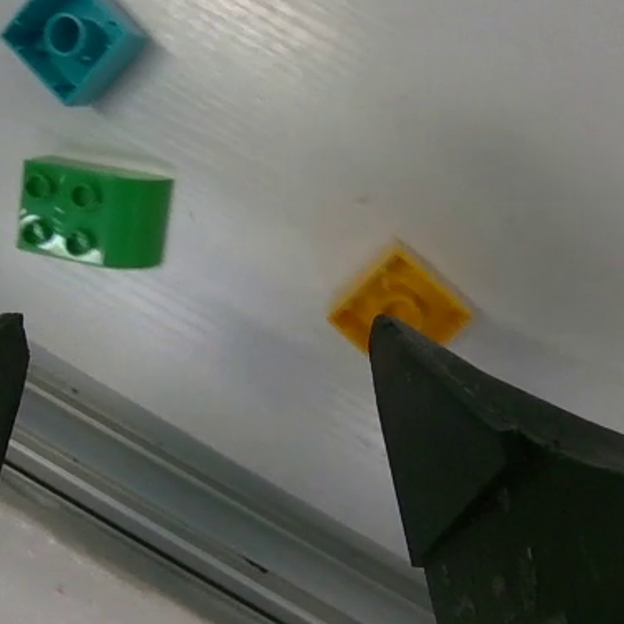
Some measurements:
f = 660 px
Prompt: To slide the teal square away from the centre of the photo, which side of it should you push on, right or left?
Response: Right.

Prompt: Is a small rightward camera yaw a good way to centre the green brick at (94,212)?
Response: No.

Prompt: Compared with panning right, does panning the camera left carry more or less chance of the teal square blocking the middle of the view?
Response: More.

Prompt: If you crop this photo a little at a time from the bottom edge, which of the green brick at (94,212) or the teal square gets cut off first?
Response: The green brick.

